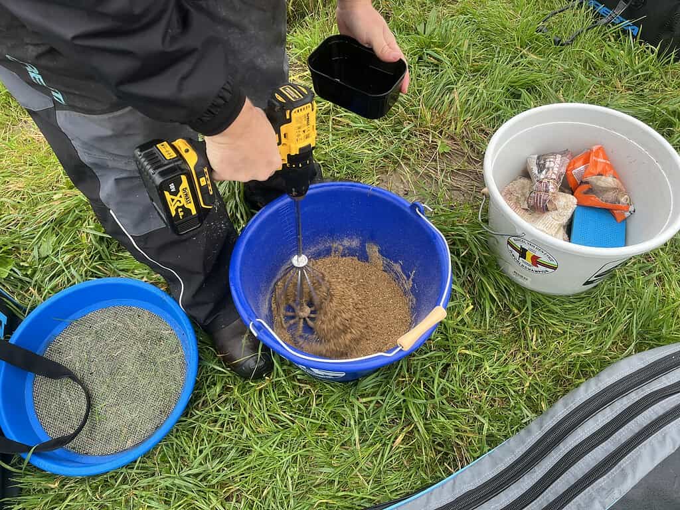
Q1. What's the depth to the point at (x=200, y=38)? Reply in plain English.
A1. Depth: 57.7 centimetres.

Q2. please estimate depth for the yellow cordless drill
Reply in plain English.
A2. Its depth is about 63.9 centimetres.

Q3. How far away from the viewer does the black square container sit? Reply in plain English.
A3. Estimated at 88.9 centimetres.

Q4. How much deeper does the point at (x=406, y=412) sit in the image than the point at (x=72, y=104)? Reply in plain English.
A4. Close to 20.8 centimetres.

